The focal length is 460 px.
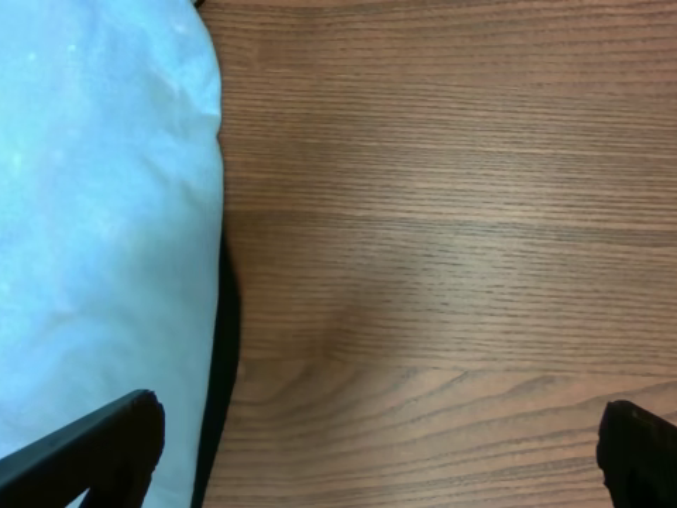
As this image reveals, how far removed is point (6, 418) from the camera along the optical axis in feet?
0.869

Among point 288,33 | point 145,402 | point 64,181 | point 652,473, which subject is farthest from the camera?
point 288,33

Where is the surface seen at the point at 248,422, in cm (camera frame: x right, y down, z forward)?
(-5.2, 10.0, 27.8)

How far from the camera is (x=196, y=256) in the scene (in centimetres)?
25.7

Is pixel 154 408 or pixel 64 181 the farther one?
pixel 64 181

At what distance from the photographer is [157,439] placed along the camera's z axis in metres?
0.099

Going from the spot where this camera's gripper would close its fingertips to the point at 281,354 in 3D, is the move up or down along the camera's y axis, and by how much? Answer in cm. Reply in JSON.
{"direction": "down", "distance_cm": 2.6}

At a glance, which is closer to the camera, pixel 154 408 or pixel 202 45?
pixel 154 408

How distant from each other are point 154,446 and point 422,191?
208 millimetres

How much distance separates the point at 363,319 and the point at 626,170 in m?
0.185

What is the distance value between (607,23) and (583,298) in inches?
6.62

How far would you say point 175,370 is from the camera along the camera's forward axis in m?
0.265

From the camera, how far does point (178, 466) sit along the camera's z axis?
0.270 metres

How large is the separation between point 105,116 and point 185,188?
53 millimetres

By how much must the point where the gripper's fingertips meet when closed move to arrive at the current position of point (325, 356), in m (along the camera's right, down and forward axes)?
(-0.016, 0.027, 0.180)

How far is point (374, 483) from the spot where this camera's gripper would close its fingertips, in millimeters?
209

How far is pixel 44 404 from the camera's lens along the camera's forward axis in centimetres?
26.4

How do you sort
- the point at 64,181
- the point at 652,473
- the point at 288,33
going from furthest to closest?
the point at 288,33 > the point at 64,181 > the point at 652,473

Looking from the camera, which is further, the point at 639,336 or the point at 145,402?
the point at 639,336

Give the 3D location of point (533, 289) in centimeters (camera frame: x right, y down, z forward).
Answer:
(11.8, 2.2, 26.7)

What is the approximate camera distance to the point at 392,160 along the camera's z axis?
0.888ft

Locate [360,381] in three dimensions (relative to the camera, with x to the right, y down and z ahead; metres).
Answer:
(0.014, 0.076, 0.274)

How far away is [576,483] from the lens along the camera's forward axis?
26.8cm

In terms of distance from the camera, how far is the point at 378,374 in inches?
10.76

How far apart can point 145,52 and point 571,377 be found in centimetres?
30.6

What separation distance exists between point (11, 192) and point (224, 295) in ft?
0.409

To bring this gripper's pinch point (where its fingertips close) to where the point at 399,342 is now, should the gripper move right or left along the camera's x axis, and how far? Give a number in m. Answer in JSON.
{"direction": "right", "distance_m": 0.029}
